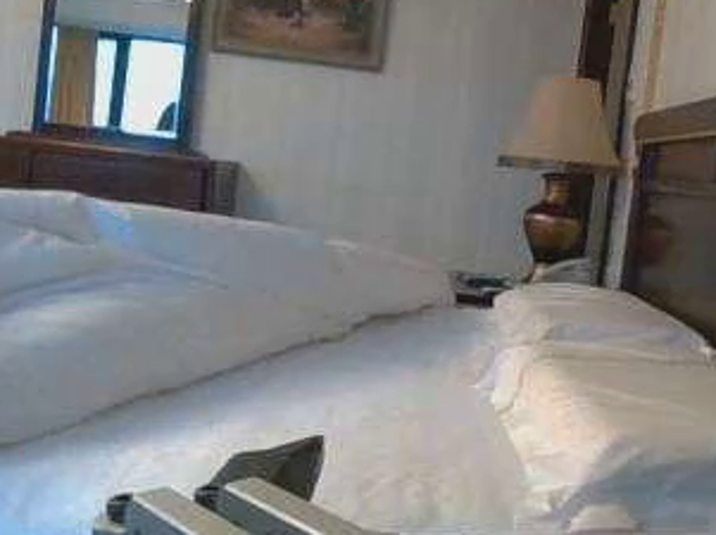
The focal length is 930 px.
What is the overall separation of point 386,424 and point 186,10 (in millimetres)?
3486

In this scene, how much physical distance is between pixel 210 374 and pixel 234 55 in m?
3.17

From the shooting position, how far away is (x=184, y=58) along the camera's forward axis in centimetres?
448.0

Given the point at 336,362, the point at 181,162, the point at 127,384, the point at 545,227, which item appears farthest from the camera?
the point at 181,162

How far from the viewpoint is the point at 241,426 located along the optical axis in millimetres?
1313

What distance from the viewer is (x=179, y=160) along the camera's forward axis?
13.373 feet

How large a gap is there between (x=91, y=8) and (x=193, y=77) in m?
0.55

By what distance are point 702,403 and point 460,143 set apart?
3332mm

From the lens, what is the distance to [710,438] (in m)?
1.03

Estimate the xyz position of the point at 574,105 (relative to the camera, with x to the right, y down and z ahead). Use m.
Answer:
(0.725, -0.543, 3.051)

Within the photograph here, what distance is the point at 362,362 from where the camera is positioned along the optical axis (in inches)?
70.41

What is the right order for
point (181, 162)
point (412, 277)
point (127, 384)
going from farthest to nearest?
point (181, 162) → point (412, 277) → point (127, 384)

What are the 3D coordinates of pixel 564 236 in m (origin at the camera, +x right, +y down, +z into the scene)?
(0.707, -0.105, 3.127)

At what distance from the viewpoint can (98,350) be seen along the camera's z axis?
1.29 m

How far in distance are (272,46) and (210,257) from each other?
3.02 metres

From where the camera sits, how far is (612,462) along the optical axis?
3.343 ft

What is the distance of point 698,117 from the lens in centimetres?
211.9

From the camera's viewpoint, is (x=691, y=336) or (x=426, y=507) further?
(x=691, y=336)

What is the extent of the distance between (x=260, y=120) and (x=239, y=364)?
9.872 feet

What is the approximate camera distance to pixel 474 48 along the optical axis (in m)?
4.40

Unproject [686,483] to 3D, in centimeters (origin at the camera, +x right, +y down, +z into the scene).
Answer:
(36.7, 24.4, 101.0)

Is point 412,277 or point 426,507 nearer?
point 426,507

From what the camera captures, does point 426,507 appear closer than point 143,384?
Yes
